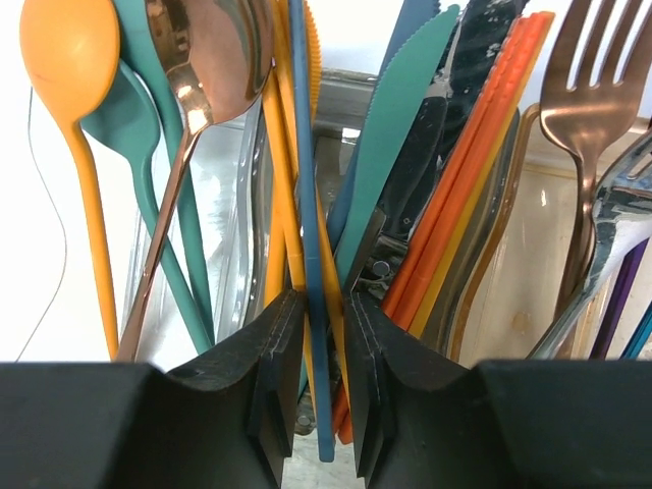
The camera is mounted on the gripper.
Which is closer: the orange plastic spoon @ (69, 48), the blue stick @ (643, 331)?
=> orange plastic spoon
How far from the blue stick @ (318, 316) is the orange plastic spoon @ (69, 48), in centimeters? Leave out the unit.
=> 11.5
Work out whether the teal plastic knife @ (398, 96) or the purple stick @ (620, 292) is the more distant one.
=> purple stick
